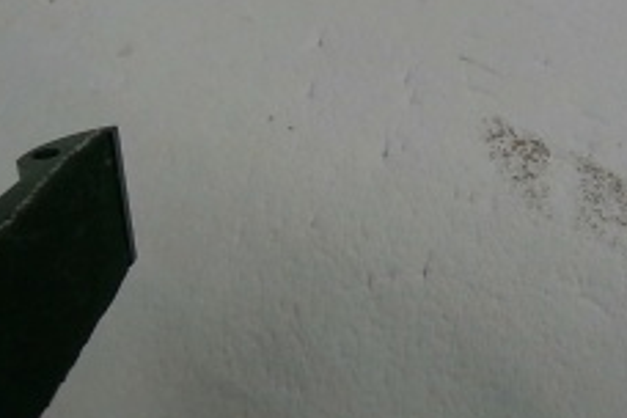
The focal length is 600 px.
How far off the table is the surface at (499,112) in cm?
0.0

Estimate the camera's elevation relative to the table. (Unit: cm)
13.5

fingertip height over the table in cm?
3.9

